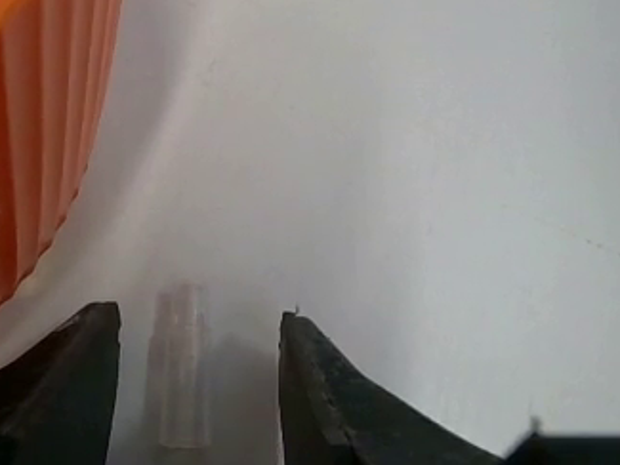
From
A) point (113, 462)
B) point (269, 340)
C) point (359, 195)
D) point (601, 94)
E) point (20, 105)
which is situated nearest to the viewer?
point (20, 105)

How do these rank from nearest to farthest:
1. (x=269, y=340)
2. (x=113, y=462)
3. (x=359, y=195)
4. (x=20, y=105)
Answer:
1. (x=20, y=105)
2. (x=113, y=462)
3. (x=269, y=340)
4. (x=359, y=195)

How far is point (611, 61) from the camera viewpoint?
22.5 cm

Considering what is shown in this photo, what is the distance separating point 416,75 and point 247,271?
0.075m

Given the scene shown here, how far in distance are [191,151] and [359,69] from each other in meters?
0.052

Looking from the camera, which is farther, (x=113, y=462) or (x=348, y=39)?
(x=348, y=39)

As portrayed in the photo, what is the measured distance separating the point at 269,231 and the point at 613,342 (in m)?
0.085

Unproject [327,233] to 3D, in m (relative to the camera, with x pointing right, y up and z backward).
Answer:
(0.004, 0.000, -0.171)

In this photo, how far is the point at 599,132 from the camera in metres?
0.212

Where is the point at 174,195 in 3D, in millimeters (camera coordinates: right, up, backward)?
(-30, 8, -163)

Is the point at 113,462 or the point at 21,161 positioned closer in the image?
the point at 21,161

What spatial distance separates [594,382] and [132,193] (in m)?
0.112

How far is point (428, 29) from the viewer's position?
20.9 centimetres

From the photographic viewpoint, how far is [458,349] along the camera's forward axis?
0.169 m

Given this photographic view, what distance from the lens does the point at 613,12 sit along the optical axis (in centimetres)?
23.6

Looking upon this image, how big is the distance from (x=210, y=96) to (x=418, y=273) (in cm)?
6.4

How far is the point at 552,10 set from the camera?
22.8 centimetres

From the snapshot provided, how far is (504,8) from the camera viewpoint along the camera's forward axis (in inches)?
8.72

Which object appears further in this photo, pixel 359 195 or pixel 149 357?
pixel 359 195

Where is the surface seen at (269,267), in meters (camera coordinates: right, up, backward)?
(-0.009, -0.008, -0.163)

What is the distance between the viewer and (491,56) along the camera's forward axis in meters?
0.212

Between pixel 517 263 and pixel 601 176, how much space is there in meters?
0.040

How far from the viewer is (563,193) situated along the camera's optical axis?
0.198 metres
